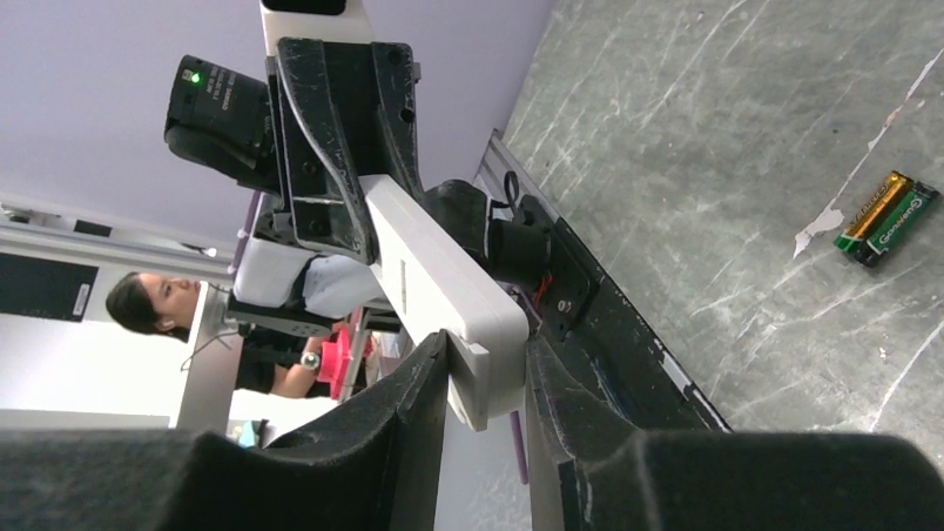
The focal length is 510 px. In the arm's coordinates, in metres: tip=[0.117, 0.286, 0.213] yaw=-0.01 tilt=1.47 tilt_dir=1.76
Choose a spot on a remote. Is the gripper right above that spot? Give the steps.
Remote: pixel (440, 276)
Spot straight below the gripper: (897, 411)
Offset right in the picture ≈ 0.000 m
Offset up in the picture ≈ 0.019 m
Picture right, in the arm's axes = (cos(yaw), sin(yaw)) = (cos(-0.01), sin(-0.01)) = (1.000, -0.010)
Picture up, in the arm's axes = (-sin(yaw), cos(yaw)) = (0.010, 1.000)
Move = offset right · picture right + offset up · picture up = 0.000 · (1.000, -0.010) + 0.019 · (0.010, 1.000) = (0.000, 0.019) m
Goal = tip + move = (0.117, 0.286) + (0.000, 0.019) = (0.117, 0.305) m
Length of the move = √(0.000² + 0.019²) = 0.019 m
Lined up (within 0.02 m)? 0.019 < 0.02, so yes
